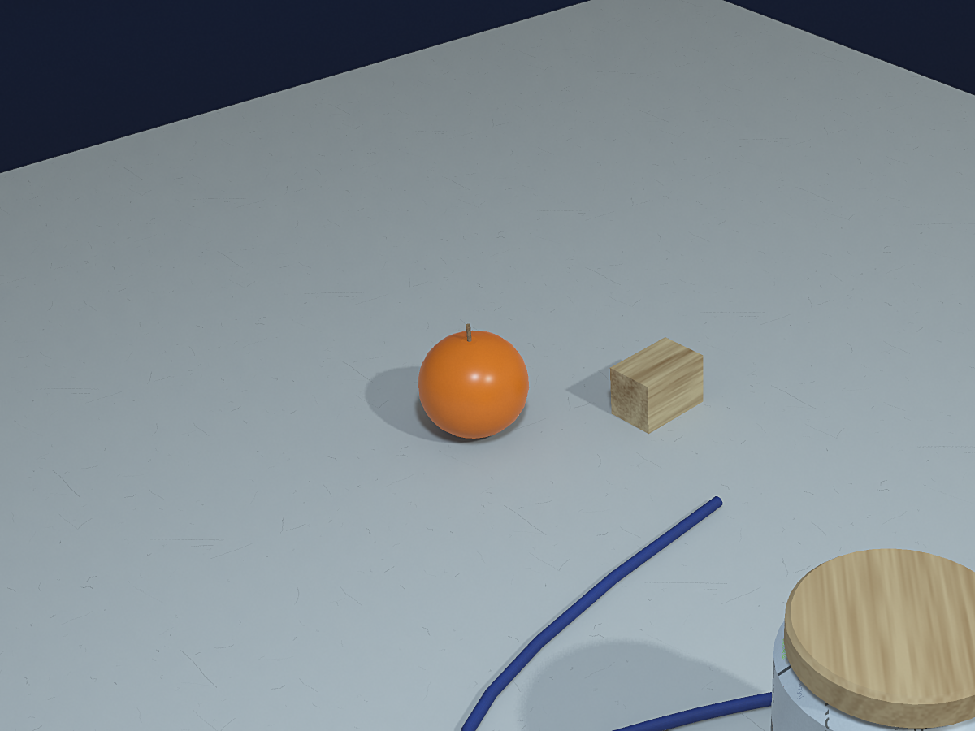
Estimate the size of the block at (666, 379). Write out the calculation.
Real span ~ 5.9 cm
Edge pixels: (612, 410), (703, 359)
Span in the image = sqrt((703 - 612)**2 + (410 - 359)**2) = 104 px
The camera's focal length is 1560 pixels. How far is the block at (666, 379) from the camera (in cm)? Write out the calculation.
Depth = focal length * real span / span in the image = 1560 * 5.9 / 104 = 88.5 cm
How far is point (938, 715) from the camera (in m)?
0.52
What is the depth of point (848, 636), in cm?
54.7
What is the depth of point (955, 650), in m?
0.54
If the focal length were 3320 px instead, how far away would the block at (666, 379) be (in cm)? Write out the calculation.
Depth = focal length * real span / span in the image = 3320 * 5.9 / 104 = 188.3 cm
